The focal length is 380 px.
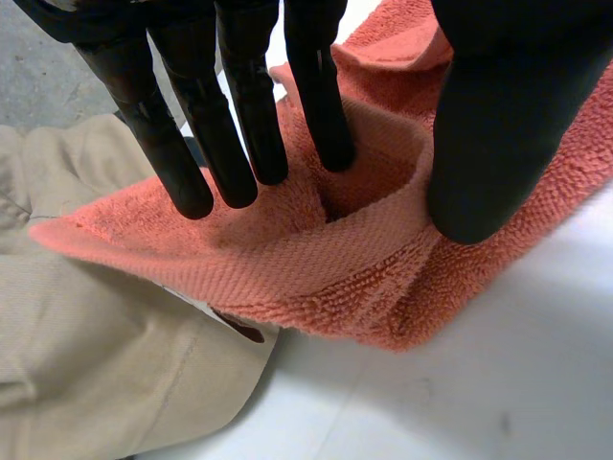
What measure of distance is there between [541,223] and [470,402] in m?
0.061

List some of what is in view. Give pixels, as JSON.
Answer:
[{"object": "towel", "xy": [327, 278]}]

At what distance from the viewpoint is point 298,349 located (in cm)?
16.4

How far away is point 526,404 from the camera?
0.344 feet

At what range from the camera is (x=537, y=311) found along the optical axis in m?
0.115

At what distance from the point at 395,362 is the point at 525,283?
52 millimetres

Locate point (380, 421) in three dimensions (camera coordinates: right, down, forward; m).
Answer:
(0.026, 0.066, 0.130)

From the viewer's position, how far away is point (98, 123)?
232 mm

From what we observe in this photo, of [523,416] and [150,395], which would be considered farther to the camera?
[150,395]

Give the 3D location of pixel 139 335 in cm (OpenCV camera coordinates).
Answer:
(-7.7, 4.7, 17.2)

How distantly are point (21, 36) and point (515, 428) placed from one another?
25.51 inches

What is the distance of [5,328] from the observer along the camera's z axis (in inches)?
6.28

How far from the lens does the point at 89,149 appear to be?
221 mm

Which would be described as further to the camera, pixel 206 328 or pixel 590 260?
pixel 206 328

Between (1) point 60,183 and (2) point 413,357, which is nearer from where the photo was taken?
(2) point 413,357

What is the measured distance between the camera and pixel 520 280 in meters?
0.123

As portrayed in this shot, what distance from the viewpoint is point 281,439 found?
15.3cm
